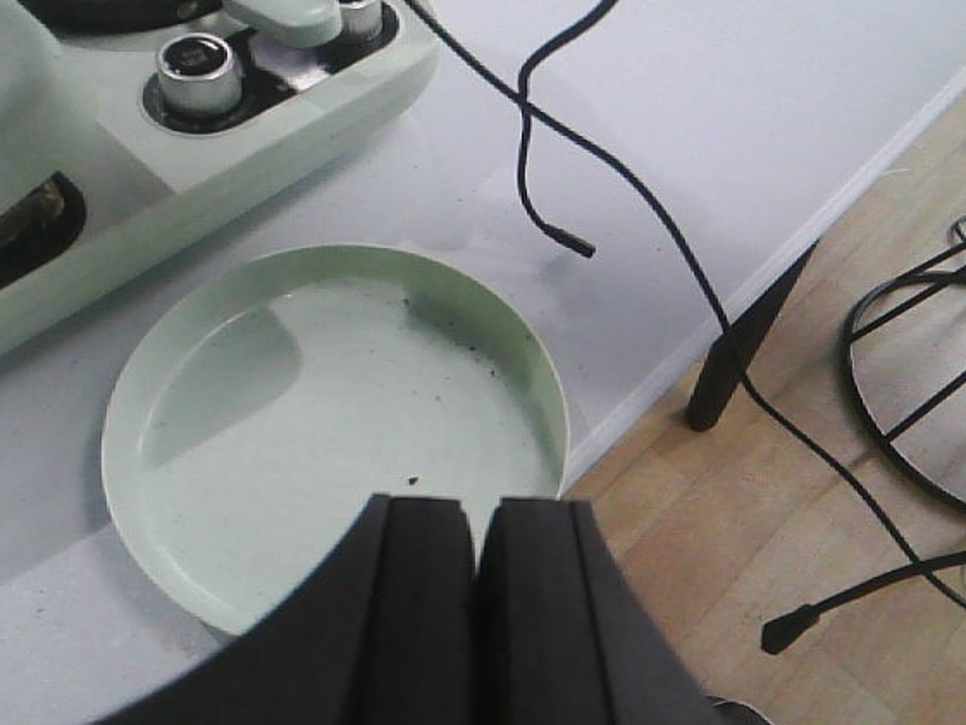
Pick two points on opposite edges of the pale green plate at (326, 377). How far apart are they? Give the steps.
True size: about 18.2 cm
Opposite edges: (107, 497), (537, 340)
Apparent size = sqrt((537 - 107)^2 + (497 - 340)^2) = 458 px
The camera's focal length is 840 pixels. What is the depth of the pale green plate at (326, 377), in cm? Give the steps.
Distance from the camera = focal length * true size / apparent size = 840 * 18.2 / 458 = 33.4 cm
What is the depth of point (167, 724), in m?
0.067
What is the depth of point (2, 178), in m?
0.290
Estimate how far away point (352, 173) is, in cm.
44.3
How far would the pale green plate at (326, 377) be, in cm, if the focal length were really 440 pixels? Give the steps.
Distance from the camera = focal length * true size / apparent size = 440 * 18.2 / 458 = 17.5 cm
